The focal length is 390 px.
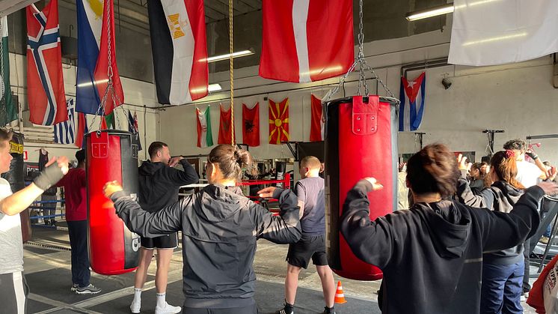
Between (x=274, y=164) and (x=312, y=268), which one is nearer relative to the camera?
(x=312, y=268)

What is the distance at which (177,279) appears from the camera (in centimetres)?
482

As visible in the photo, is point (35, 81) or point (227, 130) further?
point (227, 130)

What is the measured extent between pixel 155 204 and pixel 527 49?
11.3 feet

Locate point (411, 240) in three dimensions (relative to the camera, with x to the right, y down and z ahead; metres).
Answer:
(0.47, 0.30, 1.41)

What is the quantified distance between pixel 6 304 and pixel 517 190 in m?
2.99

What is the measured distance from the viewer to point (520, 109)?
9.31m

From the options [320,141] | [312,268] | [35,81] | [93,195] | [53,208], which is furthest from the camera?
[320,141]

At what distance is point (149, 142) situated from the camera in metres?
15.7

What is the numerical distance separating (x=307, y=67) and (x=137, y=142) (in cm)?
202

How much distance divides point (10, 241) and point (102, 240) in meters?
0.67

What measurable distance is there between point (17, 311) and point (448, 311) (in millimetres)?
1925

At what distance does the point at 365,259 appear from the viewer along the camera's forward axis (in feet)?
4.42

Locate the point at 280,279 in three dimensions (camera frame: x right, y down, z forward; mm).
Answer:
(14, 1524, 4859)

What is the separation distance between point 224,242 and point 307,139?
10.7 meters

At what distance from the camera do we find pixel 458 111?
33.3 ft

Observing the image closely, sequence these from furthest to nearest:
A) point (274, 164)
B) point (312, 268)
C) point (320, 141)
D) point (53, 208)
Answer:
point (274, 164)
point (320, 141)
point (53, 208)
point (312, 268)

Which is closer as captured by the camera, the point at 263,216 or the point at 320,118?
the point at 263,216

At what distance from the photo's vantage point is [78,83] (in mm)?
5277

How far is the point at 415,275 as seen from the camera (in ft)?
4.60

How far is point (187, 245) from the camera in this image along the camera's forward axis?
1893 millimetres

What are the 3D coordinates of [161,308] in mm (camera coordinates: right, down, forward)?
(-1046, 1350, 3494)

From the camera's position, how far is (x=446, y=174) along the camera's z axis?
1451 mm
